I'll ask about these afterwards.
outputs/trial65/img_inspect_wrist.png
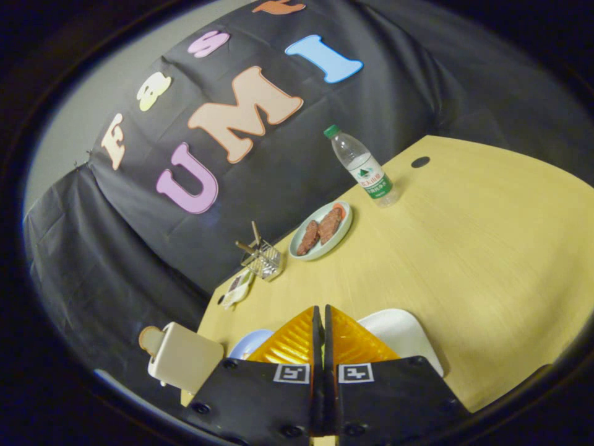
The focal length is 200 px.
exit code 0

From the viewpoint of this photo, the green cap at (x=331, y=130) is 364 millimetres away.
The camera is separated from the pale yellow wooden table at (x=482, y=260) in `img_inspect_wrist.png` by 172 millimetres.
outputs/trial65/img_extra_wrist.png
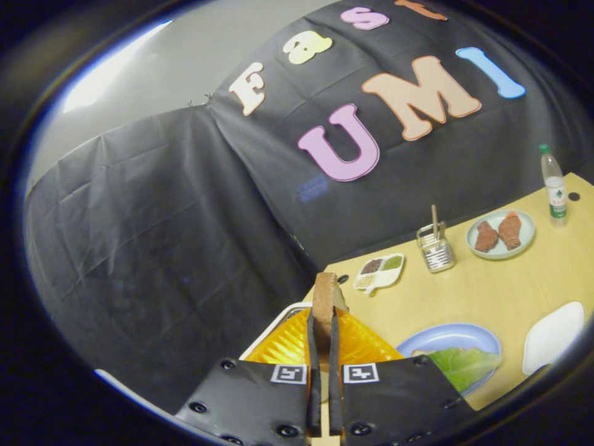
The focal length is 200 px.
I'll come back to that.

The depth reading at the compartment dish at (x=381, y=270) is 583 millimetres.
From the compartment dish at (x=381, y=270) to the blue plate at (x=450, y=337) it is 371 millimetres.
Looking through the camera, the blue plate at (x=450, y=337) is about 216 millimetres away.
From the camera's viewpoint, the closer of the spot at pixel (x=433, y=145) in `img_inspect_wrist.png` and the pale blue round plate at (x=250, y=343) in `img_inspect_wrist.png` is the pale blue round plate at (x=250, y=343) in `img_inspect_wrist.png`.
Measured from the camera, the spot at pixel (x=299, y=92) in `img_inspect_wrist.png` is 600 millimetres away.
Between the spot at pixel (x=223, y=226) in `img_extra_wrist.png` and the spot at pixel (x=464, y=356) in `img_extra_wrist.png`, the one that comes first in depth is the spot at pixel (x=464, y=356) in `img_extra_wrist.png`.
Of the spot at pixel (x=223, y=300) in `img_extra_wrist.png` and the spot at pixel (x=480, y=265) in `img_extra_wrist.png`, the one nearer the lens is the spot at pixel (x=480, y=265) in `img_extra_wrist.png`.
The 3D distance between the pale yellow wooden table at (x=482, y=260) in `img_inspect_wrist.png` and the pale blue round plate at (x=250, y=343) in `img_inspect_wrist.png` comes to 443 millimetres.
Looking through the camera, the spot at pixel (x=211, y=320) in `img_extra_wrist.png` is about 660 millimetres away.
